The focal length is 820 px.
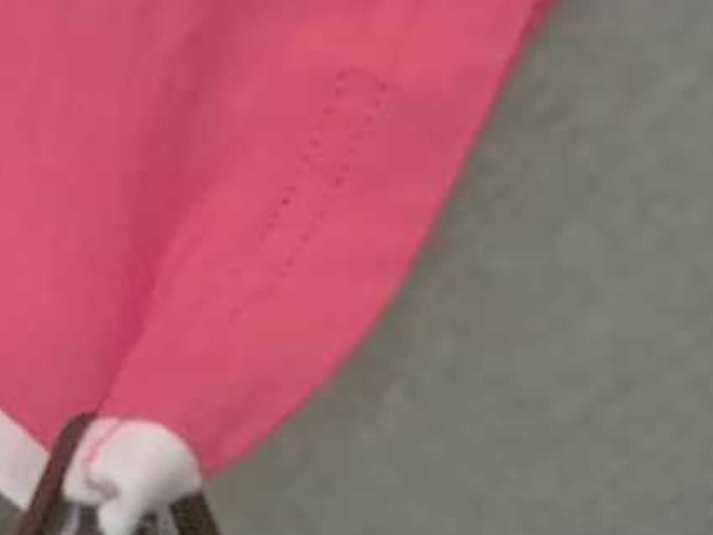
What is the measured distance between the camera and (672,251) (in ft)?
0.433

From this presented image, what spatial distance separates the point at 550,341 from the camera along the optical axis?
0.137m

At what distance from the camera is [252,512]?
0.153m

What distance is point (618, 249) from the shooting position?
131mm

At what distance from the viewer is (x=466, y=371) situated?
0.454 feet

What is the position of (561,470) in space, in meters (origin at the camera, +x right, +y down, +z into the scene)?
(0.032, 0.033, 0.145)

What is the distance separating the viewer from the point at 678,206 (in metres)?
0.130

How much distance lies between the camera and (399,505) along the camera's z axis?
0.150 metres

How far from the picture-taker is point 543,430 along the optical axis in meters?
0.142

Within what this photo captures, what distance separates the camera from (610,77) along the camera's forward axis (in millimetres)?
124
